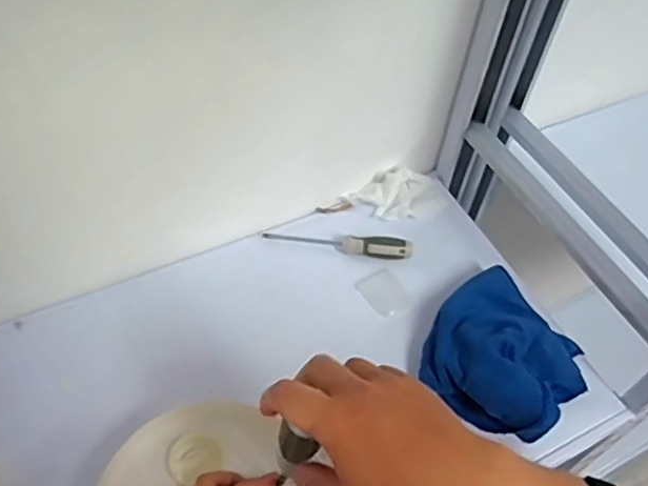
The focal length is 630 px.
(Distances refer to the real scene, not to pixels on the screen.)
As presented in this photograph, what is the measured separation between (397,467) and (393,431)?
0.064 feet

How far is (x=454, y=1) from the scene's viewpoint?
0.706 m

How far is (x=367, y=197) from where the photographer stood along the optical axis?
2.778 feet

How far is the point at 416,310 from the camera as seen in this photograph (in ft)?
2.559

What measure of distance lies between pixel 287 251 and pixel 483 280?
0.795 ft

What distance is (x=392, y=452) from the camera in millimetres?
362

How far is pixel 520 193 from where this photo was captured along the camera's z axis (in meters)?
0.774

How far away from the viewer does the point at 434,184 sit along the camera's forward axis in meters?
0.871

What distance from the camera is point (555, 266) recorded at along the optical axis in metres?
0.974

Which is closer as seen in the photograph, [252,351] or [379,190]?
[252,351]

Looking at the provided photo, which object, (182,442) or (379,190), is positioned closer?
(182,442)

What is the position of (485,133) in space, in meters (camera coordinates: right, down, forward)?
(0.214, -0.145, 0.825)

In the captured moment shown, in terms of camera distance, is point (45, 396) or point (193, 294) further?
point (193, 294)

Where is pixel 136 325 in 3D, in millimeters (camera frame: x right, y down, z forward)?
(-216, 95, 729)

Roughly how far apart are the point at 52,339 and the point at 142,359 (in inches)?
3.88

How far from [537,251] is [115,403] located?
25.94 inches

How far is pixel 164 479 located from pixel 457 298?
36.5 centimetres

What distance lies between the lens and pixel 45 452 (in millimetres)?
625

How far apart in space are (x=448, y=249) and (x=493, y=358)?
199mm

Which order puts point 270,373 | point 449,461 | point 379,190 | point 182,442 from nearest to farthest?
point 449,461 → point 182,442 → point 270,373 → point 379,190

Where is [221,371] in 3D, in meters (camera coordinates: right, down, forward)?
(-0.119, 0.150, 0.735)

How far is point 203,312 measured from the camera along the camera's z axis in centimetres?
75.7

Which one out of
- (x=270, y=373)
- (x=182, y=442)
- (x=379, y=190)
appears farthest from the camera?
(x=379, y=190)
